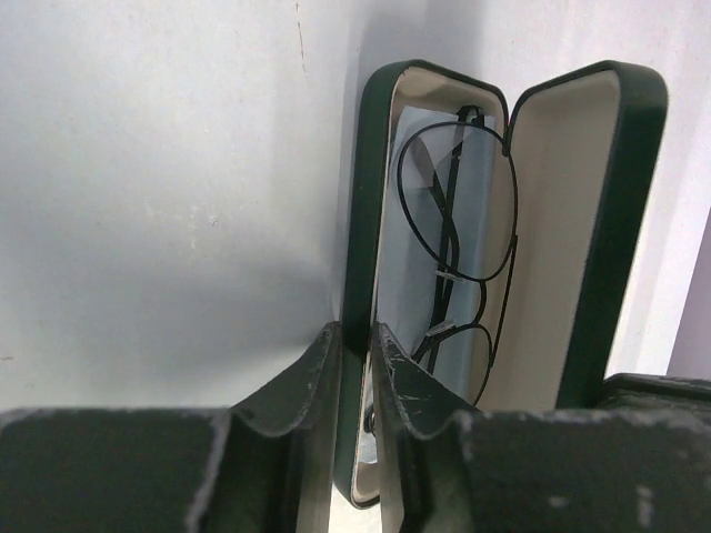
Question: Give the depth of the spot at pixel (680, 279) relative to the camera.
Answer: 57.6 cm from the camera.

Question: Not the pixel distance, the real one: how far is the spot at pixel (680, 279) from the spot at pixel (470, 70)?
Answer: 56.0 cm or so.

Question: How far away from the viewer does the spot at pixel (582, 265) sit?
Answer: Roughly 13.6 cm from the viewpoint.

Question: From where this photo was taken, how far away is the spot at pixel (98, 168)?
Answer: It's roughly 9.9 cm from the lens.

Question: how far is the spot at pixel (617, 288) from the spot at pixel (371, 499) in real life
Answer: Around 12.6 cm.

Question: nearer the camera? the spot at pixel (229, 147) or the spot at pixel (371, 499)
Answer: The spot at pixel (229, 147), I think.

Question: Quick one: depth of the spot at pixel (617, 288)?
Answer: It's about 11.7 cm away.

